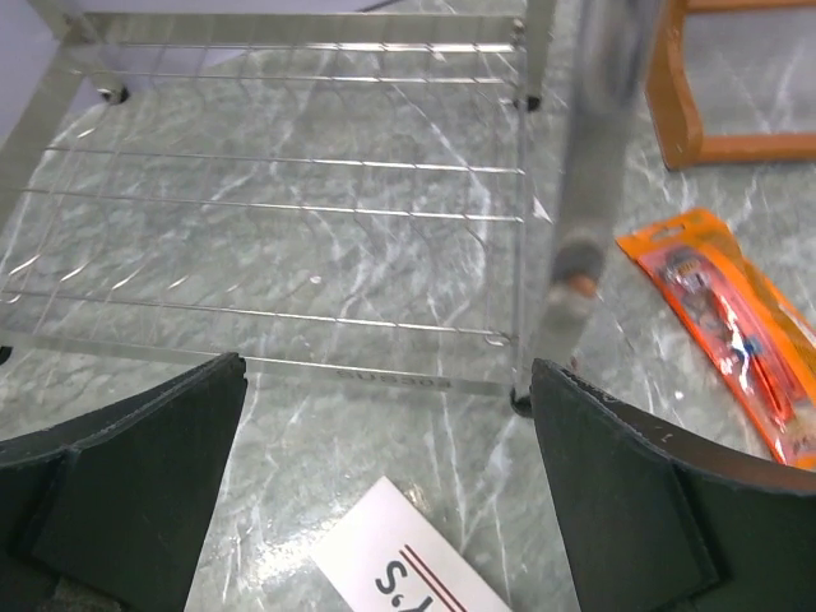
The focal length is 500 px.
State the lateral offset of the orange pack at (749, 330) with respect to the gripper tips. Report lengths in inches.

Laterally, the orange pack at (749, 330) lies away from the gripper tips by 8.5 inches to the right.

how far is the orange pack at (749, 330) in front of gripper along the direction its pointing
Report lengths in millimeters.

In the gripper's forward direction, the gap from the tips to the orange pack at (749, 330) measures 105 millimeters.

